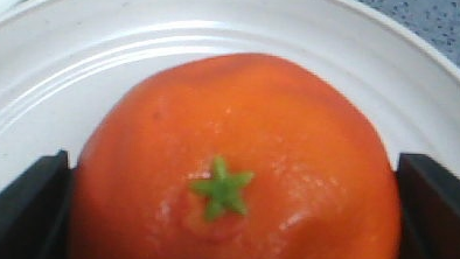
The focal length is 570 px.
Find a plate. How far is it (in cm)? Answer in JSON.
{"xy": [20, 91], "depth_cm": 18.9}
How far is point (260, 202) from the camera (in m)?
0.088
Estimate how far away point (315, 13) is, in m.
0.197
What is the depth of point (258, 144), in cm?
9.4
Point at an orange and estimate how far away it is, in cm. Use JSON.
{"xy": [234, 231], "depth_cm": 8.6}
